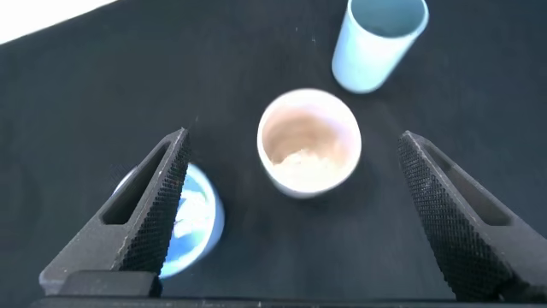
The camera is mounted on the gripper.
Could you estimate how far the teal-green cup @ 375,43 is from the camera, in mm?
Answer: 236 mm
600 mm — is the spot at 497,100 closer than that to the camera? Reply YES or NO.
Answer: YES
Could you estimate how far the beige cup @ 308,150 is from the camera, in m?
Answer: 0.303 m
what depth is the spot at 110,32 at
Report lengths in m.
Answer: 0.368 m
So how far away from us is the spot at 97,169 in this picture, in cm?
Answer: 31.7 cm
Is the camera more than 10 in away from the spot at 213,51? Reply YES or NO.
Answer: YES
